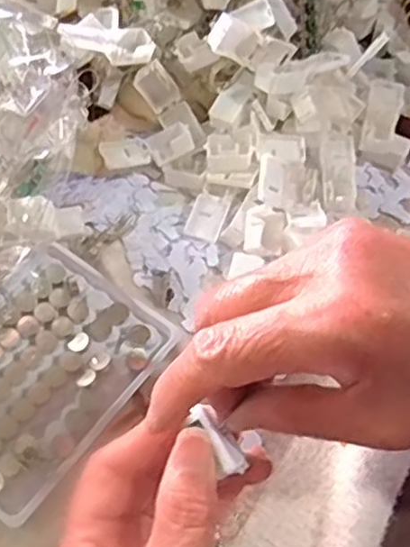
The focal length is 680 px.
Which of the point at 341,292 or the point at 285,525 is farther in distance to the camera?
the point at 285,525

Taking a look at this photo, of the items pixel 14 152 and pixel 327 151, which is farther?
pixel 327 151

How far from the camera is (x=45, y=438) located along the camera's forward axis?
0.310 metres

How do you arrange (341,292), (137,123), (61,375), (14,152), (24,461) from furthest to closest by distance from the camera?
1. (137,123)
2. (14,152)
3. (61,375)
4. (24,461)
5. (341,292)

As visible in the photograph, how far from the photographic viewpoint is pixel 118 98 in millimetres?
422

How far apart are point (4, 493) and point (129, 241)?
0.521 ft

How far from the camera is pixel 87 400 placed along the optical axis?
324 millimetres

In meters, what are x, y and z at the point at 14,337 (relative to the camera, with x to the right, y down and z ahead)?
(-0.096, 0.032, 0.333)

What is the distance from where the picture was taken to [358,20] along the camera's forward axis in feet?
1.678

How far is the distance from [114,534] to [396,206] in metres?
0.280

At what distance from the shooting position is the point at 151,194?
0.416m

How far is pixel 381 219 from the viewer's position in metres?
0.433

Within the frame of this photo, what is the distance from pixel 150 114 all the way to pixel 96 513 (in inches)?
10.23

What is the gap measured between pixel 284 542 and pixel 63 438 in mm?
113

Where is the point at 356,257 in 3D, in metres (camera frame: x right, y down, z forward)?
(0.042, -0.004, 0.208)

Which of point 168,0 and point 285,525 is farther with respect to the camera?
point 168,0

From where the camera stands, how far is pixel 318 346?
0.648ft

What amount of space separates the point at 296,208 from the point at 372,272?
200 mm

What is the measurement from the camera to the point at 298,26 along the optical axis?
0.448 m

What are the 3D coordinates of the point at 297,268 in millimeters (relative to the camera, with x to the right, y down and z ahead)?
(27, -1, 217)

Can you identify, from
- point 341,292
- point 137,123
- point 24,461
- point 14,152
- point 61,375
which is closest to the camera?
point 341,292

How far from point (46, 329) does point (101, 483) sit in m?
0.115

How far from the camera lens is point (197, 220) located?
1.316 ft
